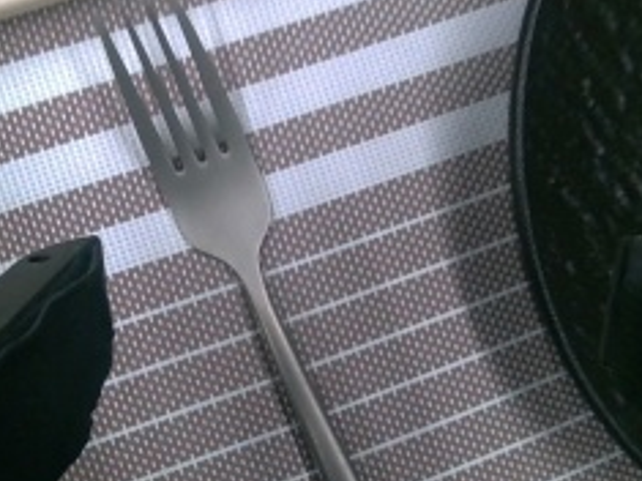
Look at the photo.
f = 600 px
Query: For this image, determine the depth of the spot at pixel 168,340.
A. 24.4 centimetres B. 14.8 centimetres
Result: B. 14.8 centimetres
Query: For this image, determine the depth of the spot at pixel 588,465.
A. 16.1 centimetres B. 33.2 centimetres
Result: A. 16.1 centimetres
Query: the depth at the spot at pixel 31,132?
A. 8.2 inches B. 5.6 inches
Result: B. 5.6 inches
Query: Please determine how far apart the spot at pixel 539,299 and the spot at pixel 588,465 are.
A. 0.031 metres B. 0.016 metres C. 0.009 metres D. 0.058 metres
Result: D. 0.058 metres
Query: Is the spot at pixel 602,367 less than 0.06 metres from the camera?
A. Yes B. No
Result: B. No
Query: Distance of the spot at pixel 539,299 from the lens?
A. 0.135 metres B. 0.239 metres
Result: A. 0.135 metres
